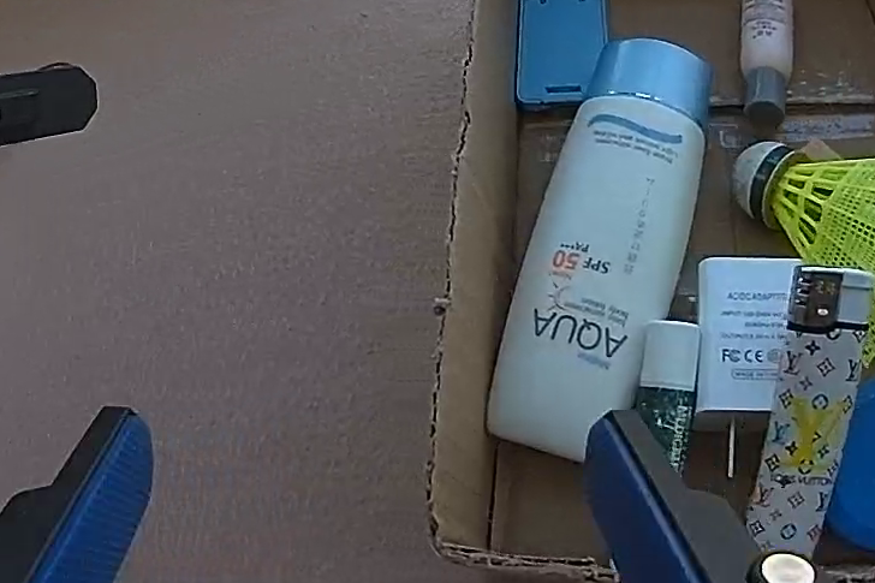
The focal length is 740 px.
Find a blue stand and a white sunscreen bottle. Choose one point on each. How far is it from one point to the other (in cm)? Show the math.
Blue stand: pixel (557, 33), depth ≈ 28.5 cm
White sunscreen bottle: pixel (602, 257), depth ≈ 20.8 cm
Difference in the image plane ≈ 8.7 cm
Depth difference = 28.5 - 20.8 = 7.7 cm
Total distance = √(difference in the image plane² + depth difference²) = √(8.7² + 7.7²) = 11.6 cm
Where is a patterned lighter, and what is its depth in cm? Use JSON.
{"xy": [807, 414], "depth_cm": 15.8}
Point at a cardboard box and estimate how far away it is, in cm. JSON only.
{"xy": [465, 160], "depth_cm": 20.6}
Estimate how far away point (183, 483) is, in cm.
25.0
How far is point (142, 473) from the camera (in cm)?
10.6
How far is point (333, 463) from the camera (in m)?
0.238
